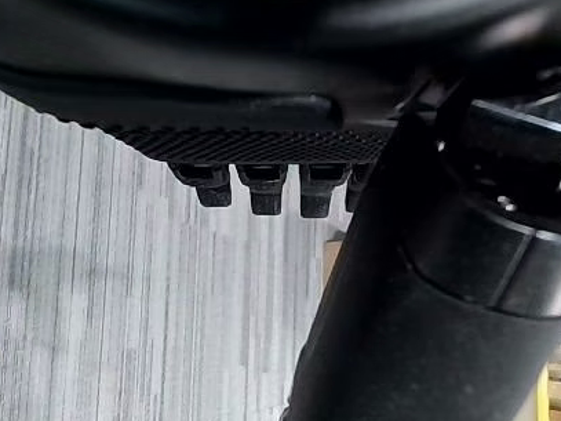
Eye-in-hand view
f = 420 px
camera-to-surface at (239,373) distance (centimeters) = 105.9
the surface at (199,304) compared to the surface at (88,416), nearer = surface at (88,416)
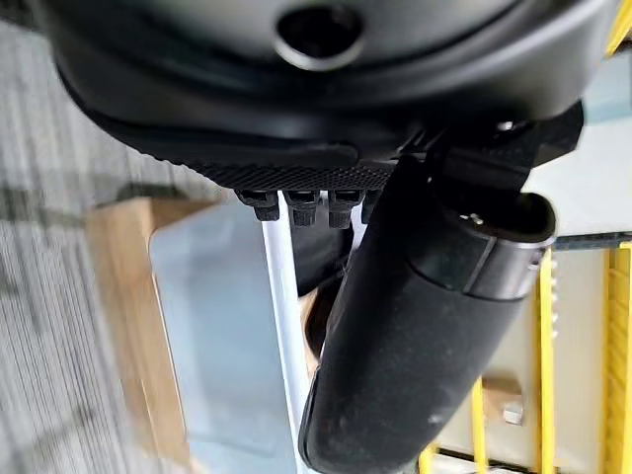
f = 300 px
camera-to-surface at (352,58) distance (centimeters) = 4.7
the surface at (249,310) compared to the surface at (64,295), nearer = surface at (249,310)
